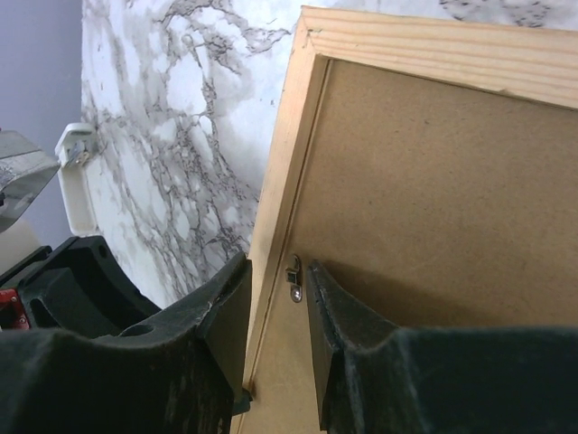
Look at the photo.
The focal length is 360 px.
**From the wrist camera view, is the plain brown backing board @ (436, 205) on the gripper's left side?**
no

